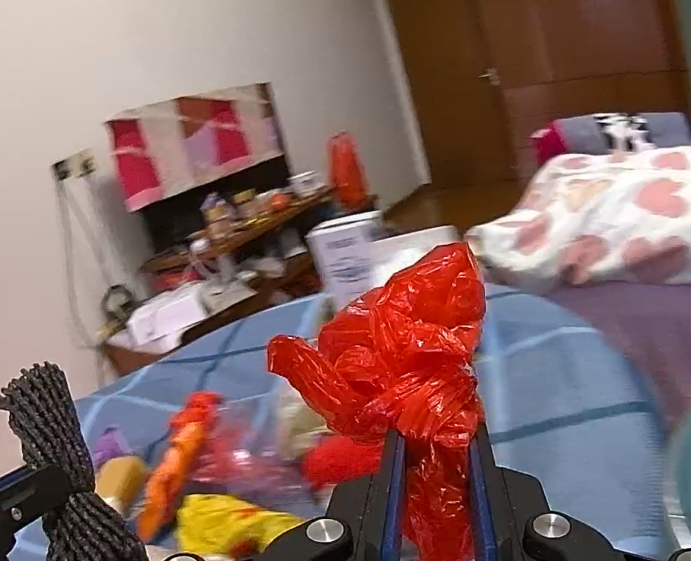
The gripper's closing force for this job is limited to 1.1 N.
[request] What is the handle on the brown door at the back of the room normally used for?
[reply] It is used for opening and closing the door.
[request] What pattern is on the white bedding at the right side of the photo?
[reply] It is white with large pink heart-like shapes.
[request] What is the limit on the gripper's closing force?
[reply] 1.1 N
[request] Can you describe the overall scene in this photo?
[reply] A gripper is holding a red plastic bag above a table covered with a blue cloth, where several colourful items are lying. Behind it is a room with a cluttered wooden stand against the wall, a bed with patterned bedding and a brown door. The view is tilted and slightly blurred.
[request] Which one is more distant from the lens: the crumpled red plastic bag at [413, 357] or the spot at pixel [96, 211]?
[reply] spot at pixel [96, 211]
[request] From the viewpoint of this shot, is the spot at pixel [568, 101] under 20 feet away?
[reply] Yes.
